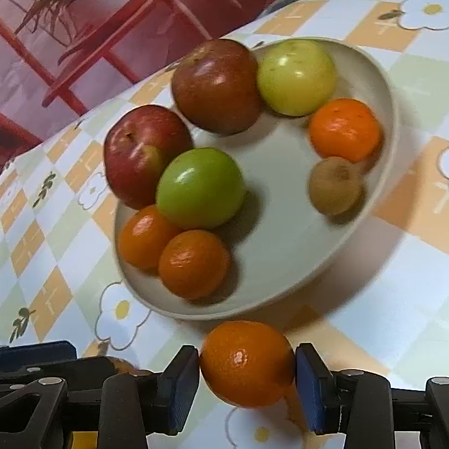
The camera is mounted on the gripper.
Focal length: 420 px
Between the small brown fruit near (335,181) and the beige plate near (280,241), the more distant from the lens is the beige plate.
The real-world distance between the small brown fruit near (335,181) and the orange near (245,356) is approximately 4 inches.
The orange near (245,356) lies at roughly 5 inches from the camera.
